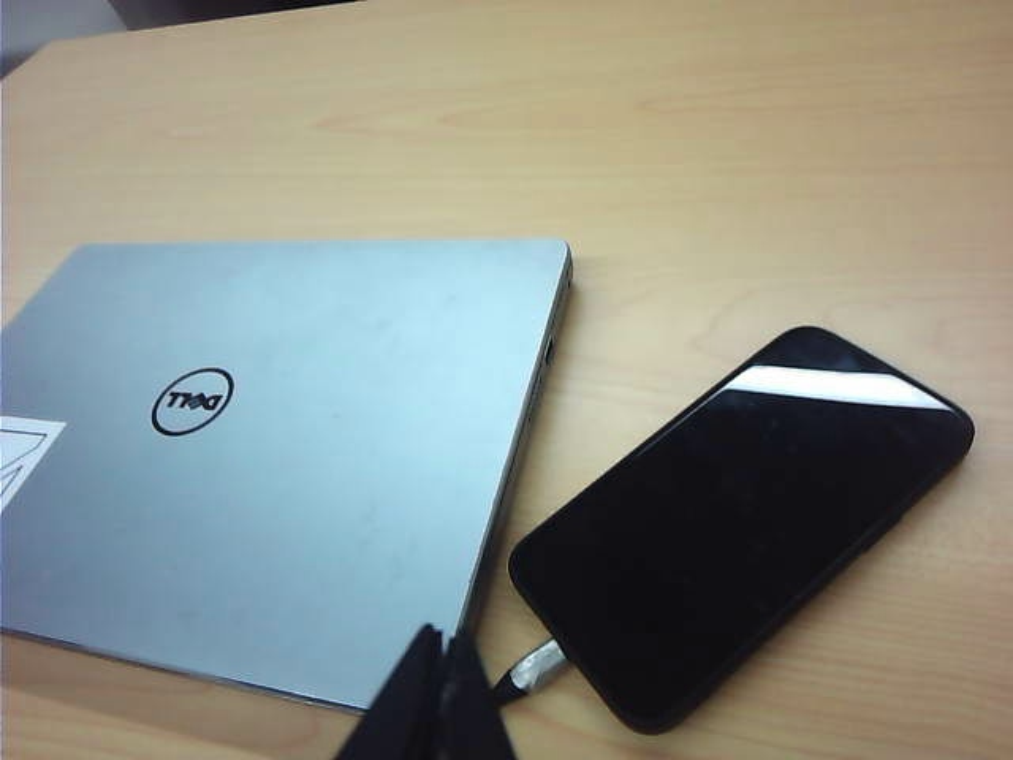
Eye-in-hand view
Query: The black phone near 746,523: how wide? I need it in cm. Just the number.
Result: 8.1
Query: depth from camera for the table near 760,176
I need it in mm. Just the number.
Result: 388
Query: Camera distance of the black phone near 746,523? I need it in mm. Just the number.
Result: 248
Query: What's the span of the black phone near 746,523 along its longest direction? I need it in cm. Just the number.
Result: 16.4
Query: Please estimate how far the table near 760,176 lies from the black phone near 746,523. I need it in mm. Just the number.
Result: 217
